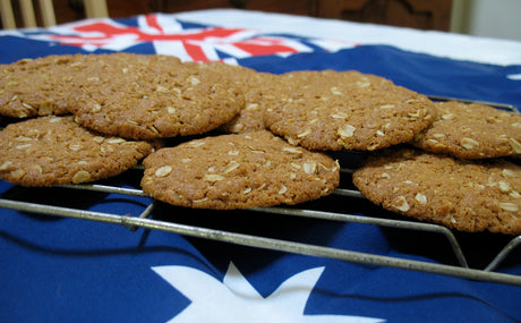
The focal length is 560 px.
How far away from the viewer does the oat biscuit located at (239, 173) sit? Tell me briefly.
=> Close to 219 millimeters.
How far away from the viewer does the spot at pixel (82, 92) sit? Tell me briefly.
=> Close to 260 millimeters.
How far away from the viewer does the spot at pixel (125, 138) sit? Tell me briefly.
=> Close to 247 millimeters.
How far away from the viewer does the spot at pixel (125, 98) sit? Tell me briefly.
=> Close to 255 millimeters.
